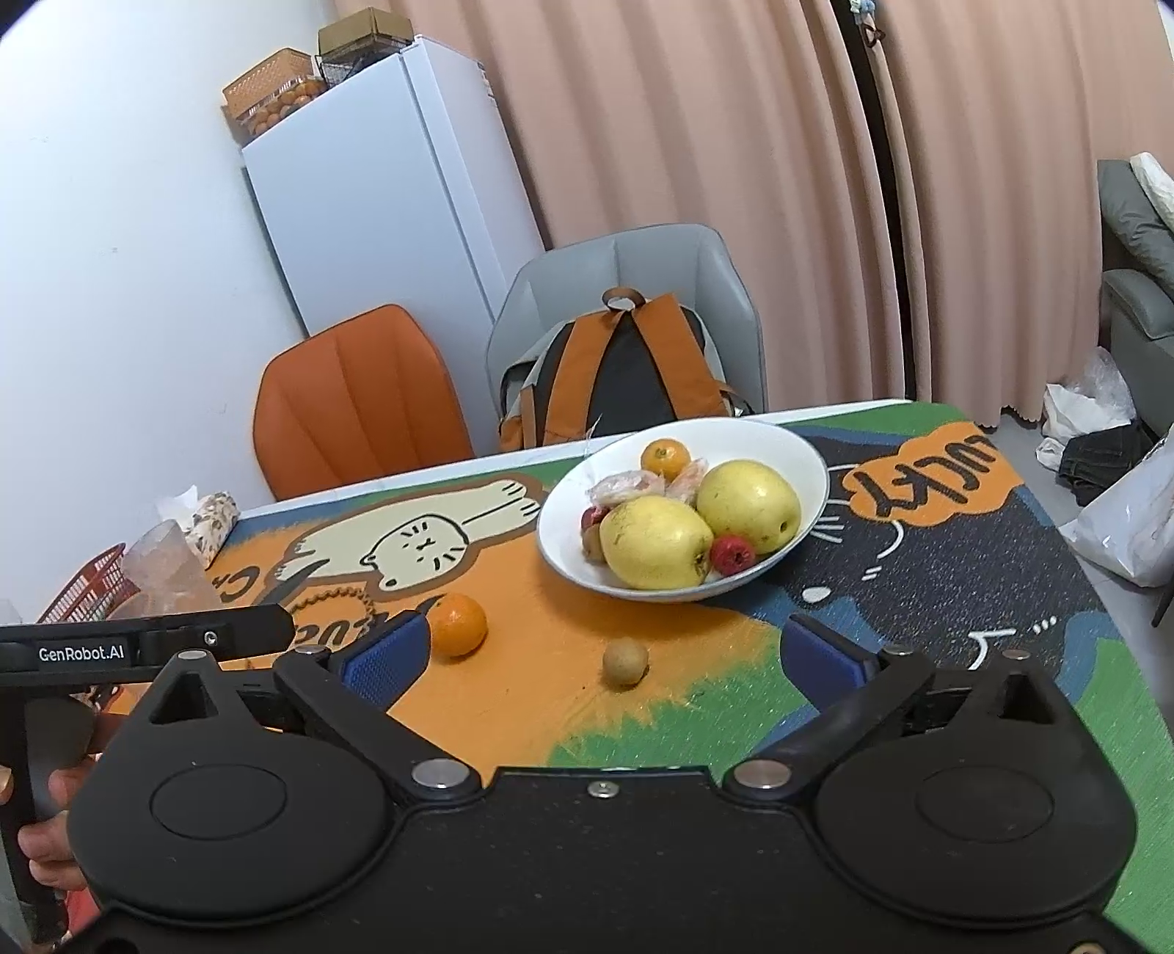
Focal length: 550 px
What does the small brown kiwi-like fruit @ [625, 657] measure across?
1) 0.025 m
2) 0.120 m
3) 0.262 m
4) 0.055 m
1) 0.025 m
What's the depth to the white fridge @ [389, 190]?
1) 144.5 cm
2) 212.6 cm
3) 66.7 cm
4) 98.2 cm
4) 98.2 cm
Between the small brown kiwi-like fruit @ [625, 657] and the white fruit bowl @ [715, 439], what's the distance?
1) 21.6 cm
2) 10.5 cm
1) 21.6 cm
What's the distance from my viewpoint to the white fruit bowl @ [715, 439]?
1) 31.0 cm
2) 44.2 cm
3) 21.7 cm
2) 44.2 cm
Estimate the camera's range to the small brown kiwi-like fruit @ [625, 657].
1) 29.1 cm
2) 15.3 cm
1) 29.1 cm
